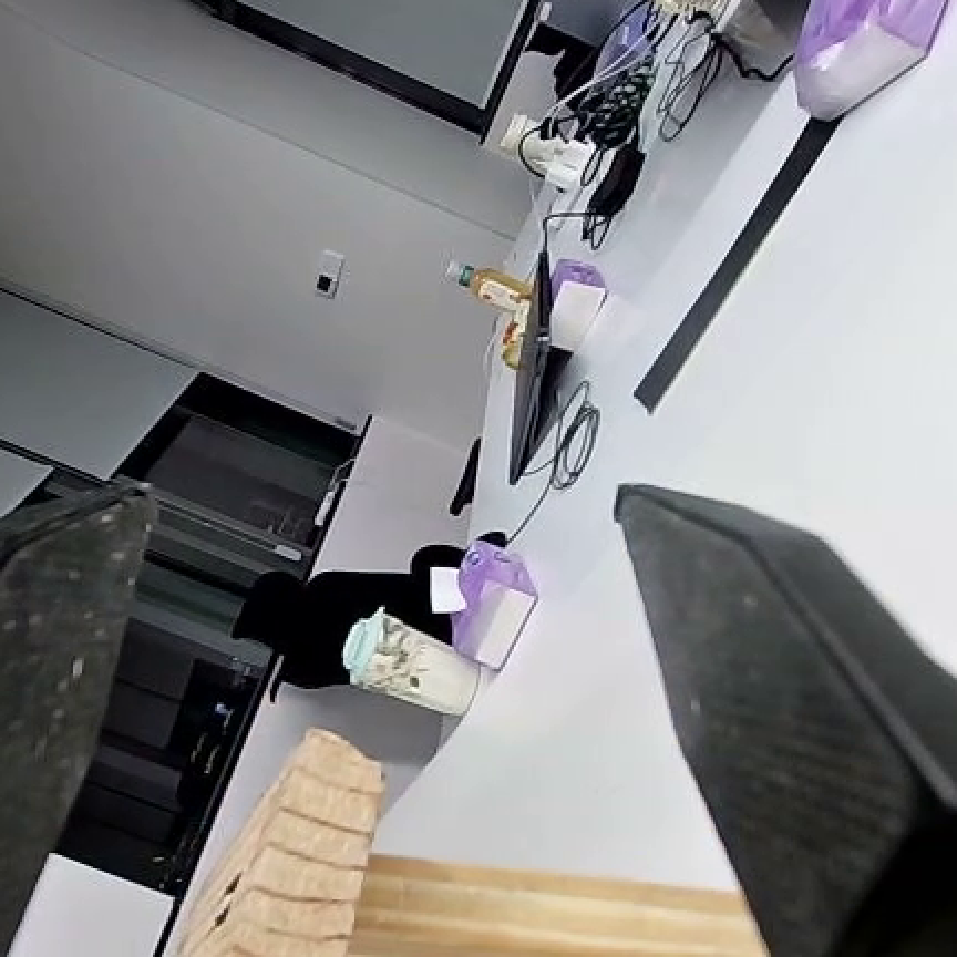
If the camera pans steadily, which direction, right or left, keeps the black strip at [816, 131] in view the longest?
right
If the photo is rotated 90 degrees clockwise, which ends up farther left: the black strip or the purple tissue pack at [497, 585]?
the purple tissue pack
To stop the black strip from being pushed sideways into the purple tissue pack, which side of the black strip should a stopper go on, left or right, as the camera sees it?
left
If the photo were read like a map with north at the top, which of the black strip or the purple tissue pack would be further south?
the purple tissue pack
